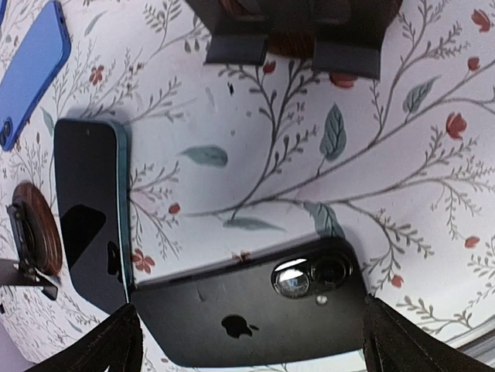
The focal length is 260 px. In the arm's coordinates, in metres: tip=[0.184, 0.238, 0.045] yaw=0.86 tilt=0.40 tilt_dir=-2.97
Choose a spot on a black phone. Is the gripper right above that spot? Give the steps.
Black phone: at (286, 306)
Going straight down, the gripper lands at: (271, 280)
Error right in the image ≈ 0.008 m
Error up in the image ≈ -0.015 m
Image right, in the arm's axes = (cos(yaw), sin(yaw)) = (cos(0.86), sin(0.86)) = (0.652, 0.758)
Image up, in the arm's axes = (-sin(yaw), cos(yaw)) = (-0.758, 0.652)
Move = error right × image right + error up × image up = 0.008 × (0.652, 0.758) + (-0.015) × (-0.758, 0.652) = (0.017, -0.004) m
Target = tip + move = (0.184, 0.238) + (0.017, -0.004) = (0.201, 0.234) m
Length of the move = √(0.017² + (-0.004)²) = 0.017 m
Lined up (within 0.02 m)? 0.017 < 0.02, so yes
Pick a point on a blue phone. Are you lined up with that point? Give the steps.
Blue phone: at (43, 52)
Going straight down, the gripper lands at: (271, 280)
Error right in the image ≈ -0.175 m
Error up in the image ≈ 0.146 m
Image right, in the arm's axes = (cos(yaw), sin(yaw)) = (cos(0.86), sin(0.86)) = (0.652, 0.758)
Image up, in the arm's axes = (-sin(yaw), cos(yaw)) = (-0.758, 0.652)
Move = error right × image right + error up × image up = -0.175 × (0.652, 0.758) + 0.146 × (-0.758, 0.652) = (-0.225, -0.037) m
Target = tip + move = (0.184, 0.238) + (-0.225, -0.037) = (-0.041, 0.201) m
Length of the move = √((-0.225)² + (-0.037)²) = 0.228 m
Lined up (within 0.02 m)? 0.228 ≥ 0.02, so no
